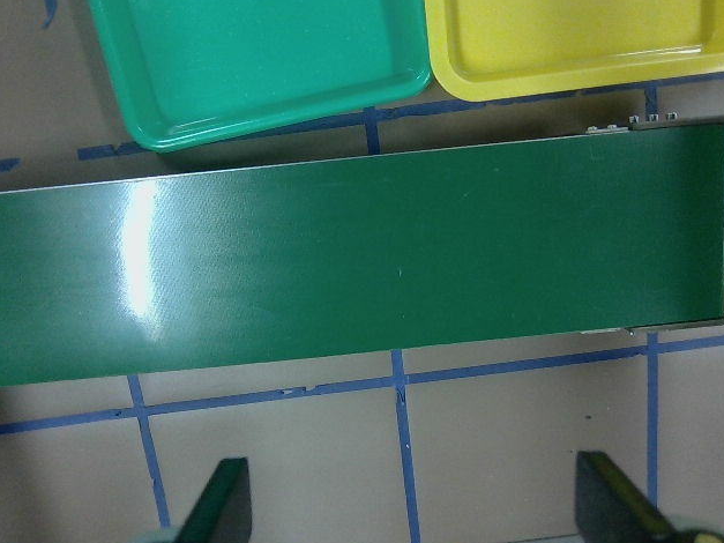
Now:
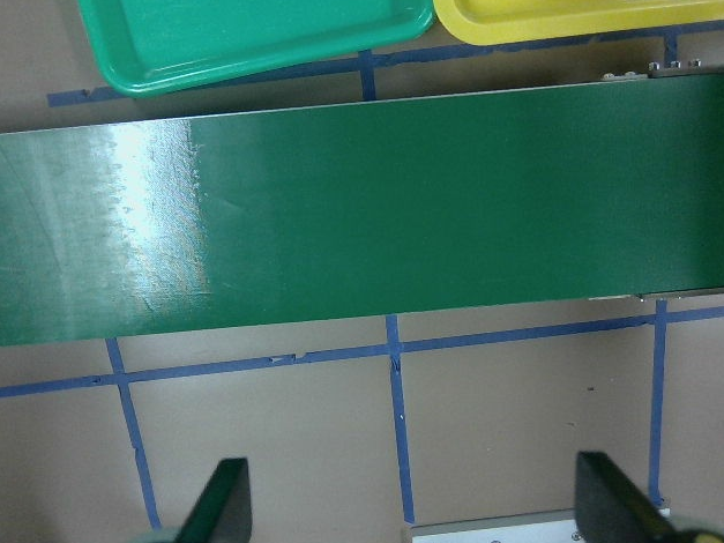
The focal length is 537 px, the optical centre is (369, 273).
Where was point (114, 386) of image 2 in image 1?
[135, 418]
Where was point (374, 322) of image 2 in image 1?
[380, 357]
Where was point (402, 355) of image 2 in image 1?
[407, 386]
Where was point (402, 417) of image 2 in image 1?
[408, 446]
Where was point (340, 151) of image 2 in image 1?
[347, 200]
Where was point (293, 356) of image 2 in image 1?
[304, 388]
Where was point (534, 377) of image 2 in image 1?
[533, 406]
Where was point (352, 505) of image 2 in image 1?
[361, 533]
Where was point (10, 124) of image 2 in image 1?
[43, 176]
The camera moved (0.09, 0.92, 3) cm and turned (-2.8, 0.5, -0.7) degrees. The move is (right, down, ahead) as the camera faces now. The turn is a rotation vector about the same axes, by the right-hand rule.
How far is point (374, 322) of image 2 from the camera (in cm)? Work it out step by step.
In image 1: (380, 357)
Lens distortion: small
Corrected for the turn = (380, 357) rotated by (2.8, -0.5, 0.7) degrees = (374, 330)
Disparity in y = 330 − 322 = 8 px, too small to triangulate
Depth ≈ 46.9 cm
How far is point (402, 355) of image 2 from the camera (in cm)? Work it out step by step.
In image 1: (407, 386)
Lens distortion: small
Corrected for the turn = (407, 386) rotated by (2.8, -0.5, 0.7) degrees = (401, 359)
Disparity in y = 359 − 355 = 4 px, too small to triangulate
Depth ≈ 47.8 cm
